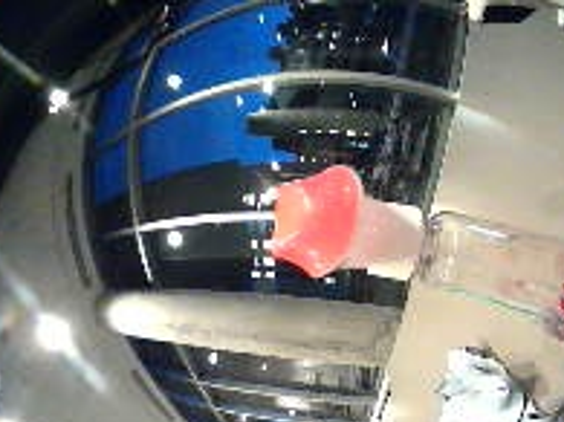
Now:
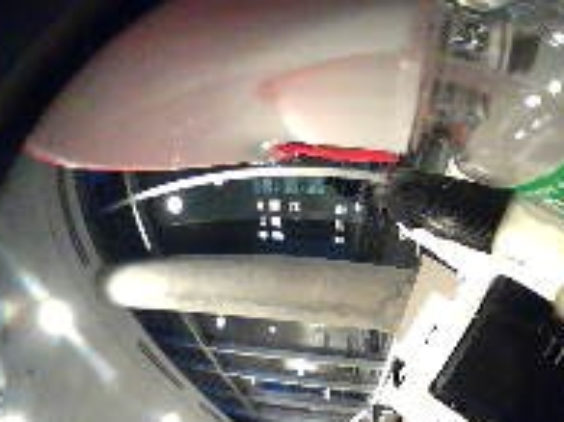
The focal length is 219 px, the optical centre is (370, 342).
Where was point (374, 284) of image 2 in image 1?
[367, 324]
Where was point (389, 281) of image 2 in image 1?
[380, 321]
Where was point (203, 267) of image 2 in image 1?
[205, 302]
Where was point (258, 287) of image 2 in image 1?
[257, 323]
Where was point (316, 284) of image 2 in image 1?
[312, 322]
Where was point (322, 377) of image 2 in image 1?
[313, 415]
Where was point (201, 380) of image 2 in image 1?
[191, 415]
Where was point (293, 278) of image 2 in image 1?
[290, 317]
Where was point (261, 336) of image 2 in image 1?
[254, 374]
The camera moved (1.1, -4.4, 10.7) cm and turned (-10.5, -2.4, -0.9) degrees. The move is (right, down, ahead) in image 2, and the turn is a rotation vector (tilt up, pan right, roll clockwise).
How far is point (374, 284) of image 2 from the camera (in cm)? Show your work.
Match in image 1: (367, 324)
Lens distortion: small
Corrected for the turn = (367, 324) rotated by (10.5, 2.4, 0.9) degrees = (377, 283)
Shift in x = 377 - 374 = 3 px, too small to triangulate
Depth by eye: about 179.4 cm
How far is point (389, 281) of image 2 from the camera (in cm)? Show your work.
Match in image 1: (380, 321)
Lens distortion: small
Corrected for the turn = (380, 321) rotated by (10.5, 2.4, 0.9) degrees = (390, 279)
Shift in y = 279 - 281 = -2 px, too small to triangulate
Depth by eye: about 181.7 cm
